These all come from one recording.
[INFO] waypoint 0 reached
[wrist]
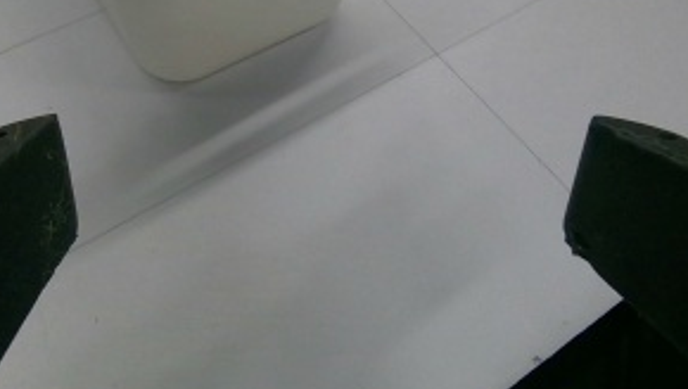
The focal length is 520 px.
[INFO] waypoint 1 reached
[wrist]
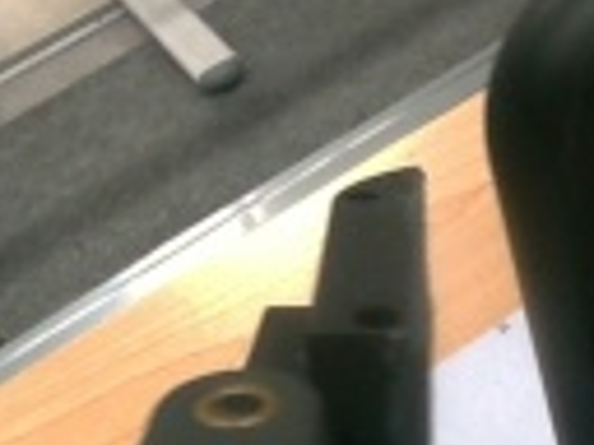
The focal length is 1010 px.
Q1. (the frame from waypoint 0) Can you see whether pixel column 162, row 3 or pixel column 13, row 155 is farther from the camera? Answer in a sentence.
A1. Pixel column 162, row 3 is further away.

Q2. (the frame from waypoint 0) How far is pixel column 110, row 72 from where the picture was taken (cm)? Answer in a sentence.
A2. The depth is 19.0 cm.

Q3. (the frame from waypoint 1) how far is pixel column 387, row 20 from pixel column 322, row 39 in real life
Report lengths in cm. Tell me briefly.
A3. Straight line: 10.1 cm.

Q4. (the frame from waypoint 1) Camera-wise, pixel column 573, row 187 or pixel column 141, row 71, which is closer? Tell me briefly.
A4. Closer: pixel column 573, row 187

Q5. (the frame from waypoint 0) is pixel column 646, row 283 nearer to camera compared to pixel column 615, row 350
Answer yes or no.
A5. Yes

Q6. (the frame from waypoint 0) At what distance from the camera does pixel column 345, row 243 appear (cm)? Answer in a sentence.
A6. That's 17.2 cm.

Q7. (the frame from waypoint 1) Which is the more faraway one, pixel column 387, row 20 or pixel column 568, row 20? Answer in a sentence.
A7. Pixel column 387, row 20 is farther.

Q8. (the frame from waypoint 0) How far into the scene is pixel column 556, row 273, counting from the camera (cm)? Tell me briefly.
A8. 17.6 cm from the camera.

